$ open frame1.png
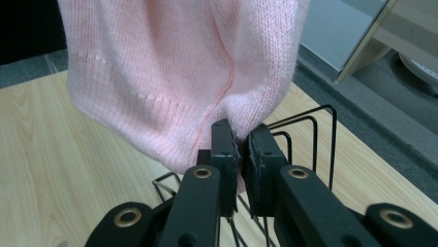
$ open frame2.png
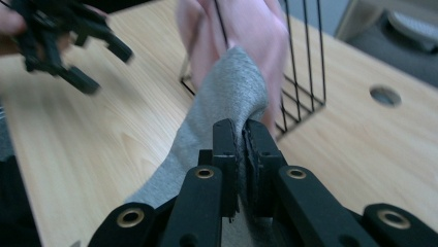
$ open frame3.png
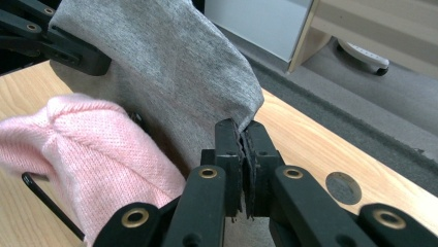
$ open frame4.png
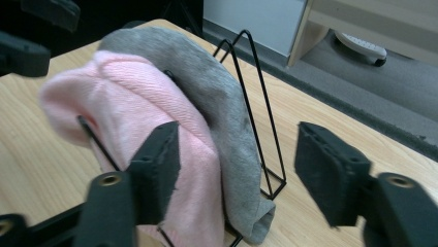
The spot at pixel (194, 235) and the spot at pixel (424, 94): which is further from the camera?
The spot at pixel (424, 94)
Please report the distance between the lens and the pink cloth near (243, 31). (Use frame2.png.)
21.5 cm
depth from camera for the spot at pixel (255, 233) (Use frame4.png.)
24.5 cm
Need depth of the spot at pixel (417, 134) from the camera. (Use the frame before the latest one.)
118.9 cm
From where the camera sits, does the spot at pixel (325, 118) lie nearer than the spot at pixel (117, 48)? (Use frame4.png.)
Nope
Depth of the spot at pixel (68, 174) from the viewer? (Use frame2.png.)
28.6 cm
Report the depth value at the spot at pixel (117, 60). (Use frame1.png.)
13.0 cm
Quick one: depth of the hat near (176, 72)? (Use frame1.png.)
14.1 cm
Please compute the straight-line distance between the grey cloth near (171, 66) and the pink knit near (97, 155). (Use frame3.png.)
5.9 cm
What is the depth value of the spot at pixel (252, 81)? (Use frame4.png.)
43.6 cm
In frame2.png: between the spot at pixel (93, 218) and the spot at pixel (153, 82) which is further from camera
The spot at pixel (153, 82)
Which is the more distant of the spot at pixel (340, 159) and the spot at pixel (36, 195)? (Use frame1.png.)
The spot at pixel (340, 159)
